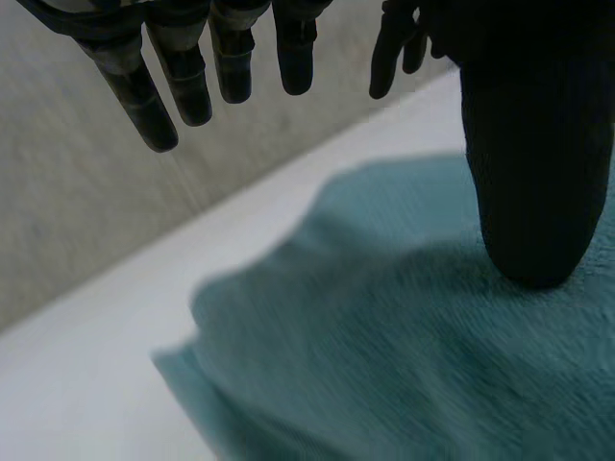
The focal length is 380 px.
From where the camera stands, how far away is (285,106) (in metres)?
0.674

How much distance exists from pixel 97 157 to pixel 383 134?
448 mm

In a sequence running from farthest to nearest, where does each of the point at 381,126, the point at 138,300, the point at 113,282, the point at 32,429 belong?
1. the point at 381,126
2. the point at 113,282
3. the point at 138,300
4. the point at 32,429

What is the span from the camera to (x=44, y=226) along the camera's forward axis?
20.71 inches

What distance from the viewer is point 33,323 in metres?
0.509

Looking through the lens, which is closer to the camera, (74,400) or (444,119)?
(74,400)

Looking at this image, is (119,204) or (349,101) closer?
(119,204)

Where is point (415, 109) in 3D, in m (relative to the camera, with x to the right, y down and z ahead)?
(0.198, -0.229, 0.696)

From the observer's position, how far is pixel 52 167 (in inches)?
20.43

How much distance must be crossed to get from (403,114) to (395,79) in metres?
0.133

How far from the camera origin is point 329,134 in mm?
726

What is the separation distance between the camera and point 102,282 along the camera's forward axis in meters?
0.538

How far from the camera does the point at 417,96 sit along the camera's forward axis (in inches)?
30.37

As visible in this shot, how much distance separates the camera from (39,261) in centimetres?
53.0

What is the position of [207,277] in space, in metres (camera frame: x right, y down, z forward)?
(-0.114, 0.049, 0.424)

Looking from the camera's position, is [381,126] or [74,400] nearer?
[74,400]

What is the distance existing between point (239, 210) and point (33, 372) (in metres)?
0.314

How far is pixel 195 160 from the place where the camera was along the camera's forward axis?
2.012 feet

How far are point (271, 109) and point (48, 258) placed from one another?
0.419 metres

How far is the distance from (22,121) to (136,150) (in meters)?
0.141

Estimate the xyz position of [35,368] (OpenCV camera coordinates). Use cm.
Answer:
(-28.7, 14.1, 39.2)

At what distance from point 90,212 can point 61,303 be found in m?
0.136

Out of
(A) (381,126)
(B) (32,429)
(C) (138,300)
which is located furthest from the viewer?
(A) (381,126)
